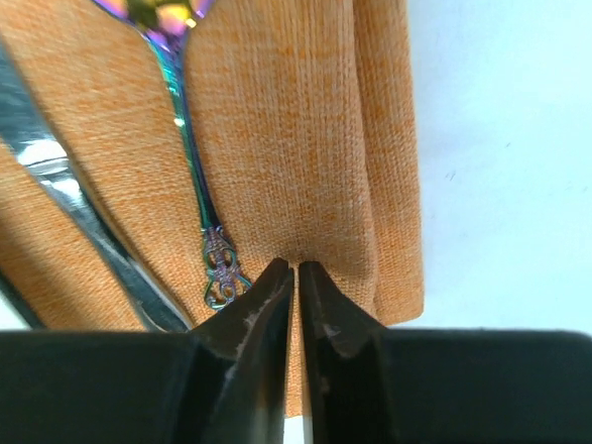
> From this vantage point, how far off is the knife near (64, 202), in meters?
approx. 0.124 meters
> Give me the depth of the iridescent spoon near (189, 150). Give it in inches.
approx. 4.7 inches
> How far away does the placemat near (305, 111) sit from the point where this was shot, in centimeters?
approx. 11.1 centimeters
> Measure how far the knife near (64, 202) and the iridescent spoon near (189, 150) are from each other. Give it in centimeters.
approx. 4.3 centimeters
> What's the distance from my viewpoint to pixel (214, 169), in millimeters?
approx. 123 millimeters
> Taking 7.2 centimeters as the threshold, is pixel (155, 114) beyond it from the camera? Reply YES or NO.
YES
